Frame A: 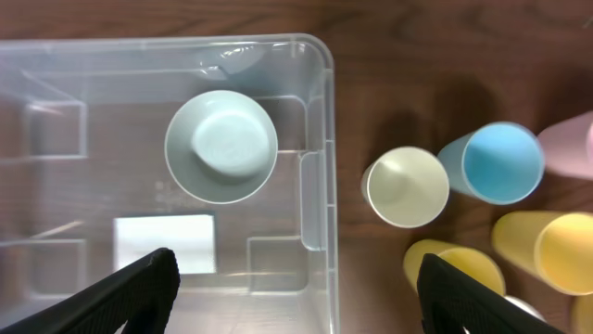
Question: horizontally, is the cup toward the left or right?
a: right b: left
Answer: a

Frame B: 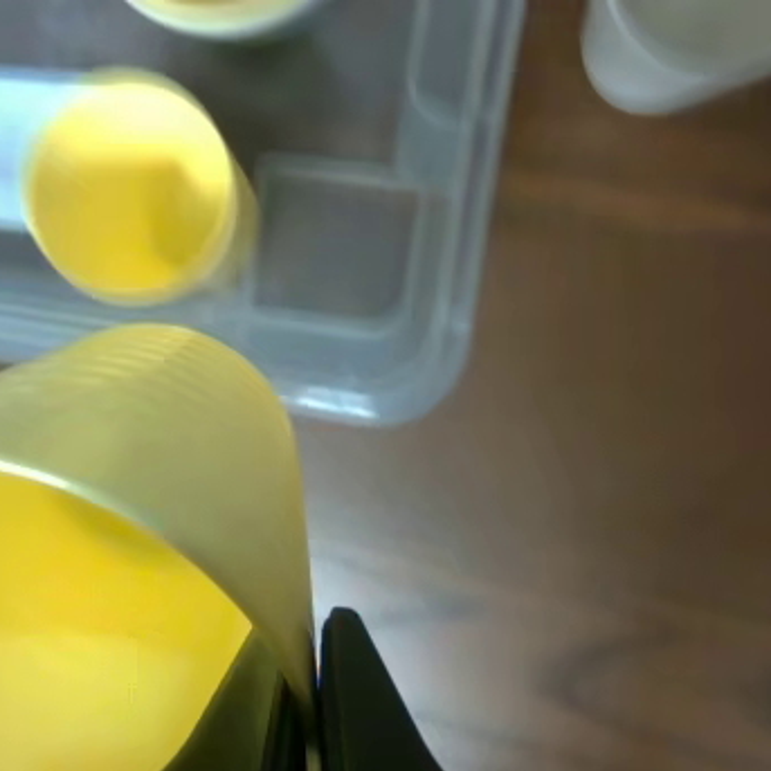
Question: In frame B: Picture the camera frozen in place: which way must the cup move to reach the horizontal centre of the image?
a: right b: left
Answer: a

